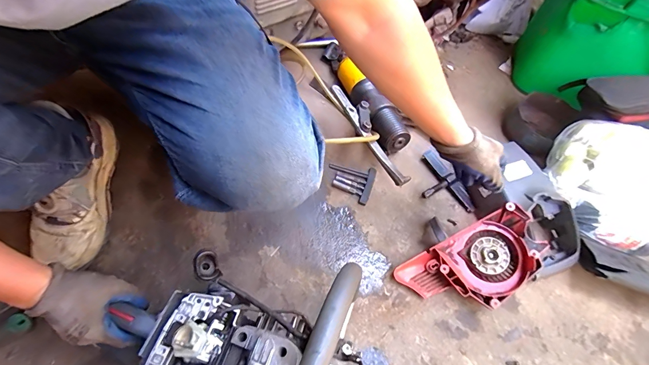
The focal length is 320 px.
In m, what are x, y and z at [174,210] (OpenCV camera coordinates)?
(-0.269, 0.050, 0.578)

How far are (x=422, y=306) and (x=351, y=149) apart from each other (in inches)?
12.84

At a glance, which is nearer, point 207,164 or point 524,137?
point 207,164

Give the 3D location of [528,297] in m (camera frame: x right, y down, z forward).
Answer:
(0.350, 0.197, 0.551)

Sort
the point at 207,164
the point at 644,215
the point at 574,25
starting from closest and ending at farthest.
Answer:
the point at 207,164
the point at 644,215
the point at 574,25

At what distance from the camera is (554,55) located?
26.80 inches

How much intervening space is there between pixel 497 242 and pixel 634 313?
265mm

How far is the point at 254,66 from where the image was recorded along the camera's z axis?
0.296 meters

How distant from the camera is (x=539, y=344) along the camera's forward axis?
0.516 m

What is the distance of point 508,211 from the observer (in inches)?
21.54

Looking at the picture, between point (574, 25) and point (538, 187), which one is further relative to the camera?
point (574, 25)

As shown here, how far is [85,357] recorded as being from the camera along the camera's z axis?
0.458m

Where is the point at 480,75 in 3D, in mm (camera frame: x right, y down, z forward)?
(401, -275, 828)

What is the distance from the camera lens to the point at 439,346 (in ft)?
1.668

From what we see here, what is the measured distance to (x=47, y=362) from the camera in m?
0.452

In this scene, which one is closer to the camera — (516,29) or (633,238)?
(633,238)

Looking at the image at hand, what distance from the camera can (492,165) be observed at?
0.445m

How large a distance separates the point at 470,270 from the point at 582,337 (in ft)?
0.660

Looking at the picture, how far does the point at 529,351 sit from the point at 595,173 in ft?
1.062

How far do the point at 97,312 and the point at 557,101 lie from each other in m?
0.900

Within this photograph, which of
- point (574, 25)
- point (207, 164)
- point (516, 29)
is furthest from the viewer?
point (516, 29)

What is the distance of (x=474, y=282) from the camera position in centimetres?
53.3

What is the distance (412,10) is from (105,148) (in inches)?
19.73
